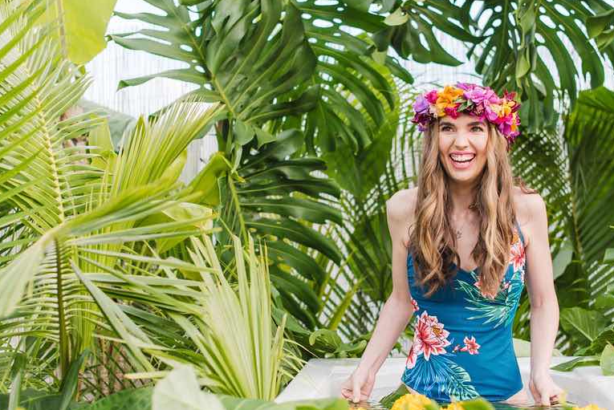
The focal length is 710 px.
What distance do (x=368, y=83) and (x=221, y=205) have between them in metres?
1.59

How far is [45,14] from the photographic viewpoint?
99.9 inches

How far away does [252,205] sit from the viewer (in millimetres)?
2868

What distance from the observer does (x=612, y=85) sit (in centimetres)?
415

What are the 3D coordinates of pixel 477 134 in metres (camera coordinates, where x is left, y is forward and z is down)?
(-0.51, 2.11, -0.21)

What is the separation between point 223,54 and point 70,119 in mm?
817

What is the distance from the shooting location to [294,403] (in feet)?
4.41

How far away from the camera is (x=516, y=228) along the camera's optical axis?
2.13 m

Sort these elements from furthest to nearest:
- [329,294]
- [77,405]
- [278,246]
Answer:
[329,294] > [278,246] > [77,405]

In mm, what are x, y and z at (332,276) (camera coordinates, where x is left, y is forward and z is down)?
(-156, 4286, 432)

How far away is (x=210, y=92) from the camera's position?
9.18 feet

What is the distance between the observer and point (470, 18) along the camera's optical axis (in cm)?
308

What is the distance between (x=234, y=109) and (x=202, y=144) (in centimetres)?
170

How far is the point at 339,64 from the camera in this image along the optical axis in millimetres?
3402

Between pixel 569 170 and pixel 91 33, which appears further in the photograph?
pixel 569 170

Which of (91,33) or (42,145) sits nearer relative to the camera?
(42,145)

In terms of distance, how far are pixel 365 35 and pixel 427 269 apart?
5.34ft

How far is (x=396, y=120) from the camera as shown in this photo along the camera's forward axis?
363 cm

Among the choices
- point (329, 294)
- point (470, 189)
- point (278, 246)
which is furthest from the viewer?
point (329, 294)

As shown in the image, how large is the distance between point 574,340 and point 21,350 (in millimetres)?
2313

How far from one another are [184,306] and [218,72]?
53.6 inches

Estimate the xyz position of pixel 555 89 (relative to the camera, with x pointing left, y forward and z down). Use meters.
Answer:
(-1.19, 3.38, -0.56)

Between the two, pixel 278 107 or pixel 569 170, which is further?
pixel 569 170
